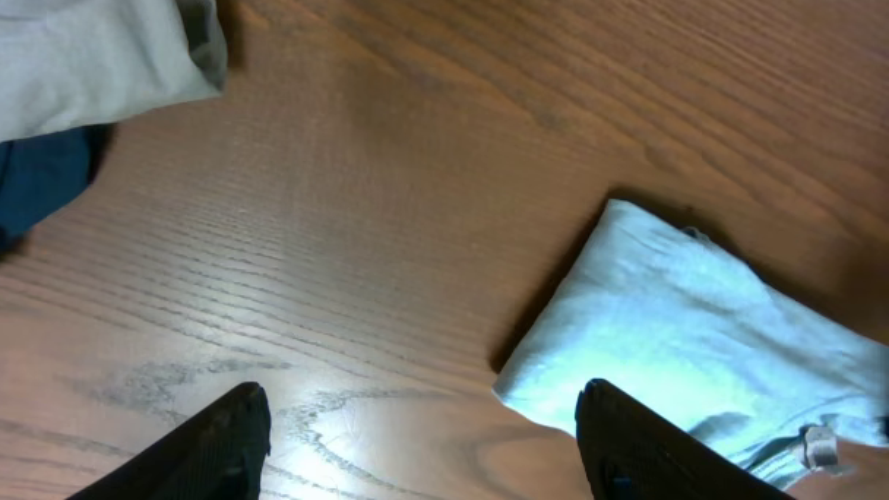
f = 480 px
Moving the garment at (x=22, y=179) toward the fabric at (x=663, y=322): is that a move to the left or to the right in this view?
[A] left
[B] right
B
Which way does the garment at (x=22, y=179) have to go in the picture to reach the fabric at (x=663, y=322)? Up or down?
[A] up
[B] down
B
Would the fingertips go beyond being level with the garment at (x=22, y=179) if the gripper moved 200 mm the way it points?
[A] No
[B] Yes
B
